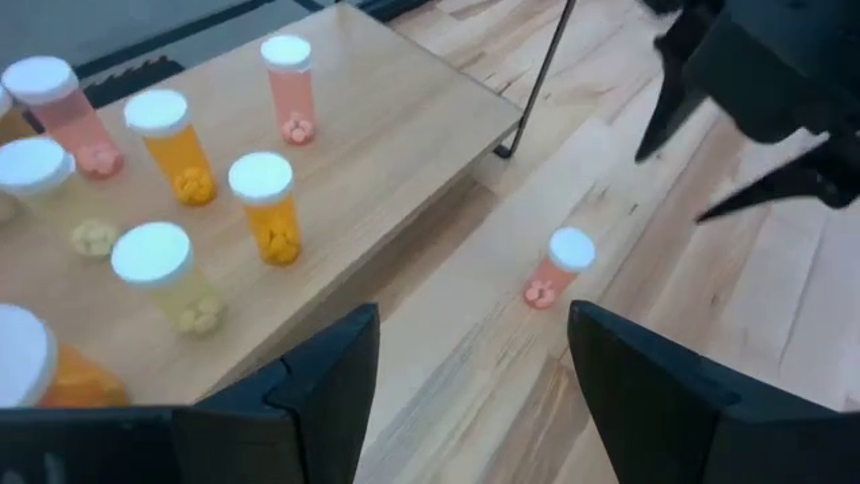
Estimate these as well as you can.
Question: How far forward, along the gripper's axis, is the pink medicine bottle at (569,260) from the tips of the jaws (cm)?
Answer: 13.2 cm

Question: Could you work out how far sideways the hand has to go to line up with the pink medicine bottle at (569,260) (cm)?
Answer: 6.6 cm right

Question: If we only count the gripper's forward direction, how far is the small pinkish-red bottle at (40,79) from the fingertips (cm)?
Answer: 11.6 cm

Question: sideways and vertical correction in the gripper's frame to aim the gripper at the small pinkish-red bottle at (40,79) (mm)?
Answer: 192 mm left and 59 mm up

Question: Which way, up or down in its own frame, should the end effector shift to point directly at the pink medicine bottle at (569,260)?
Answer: down

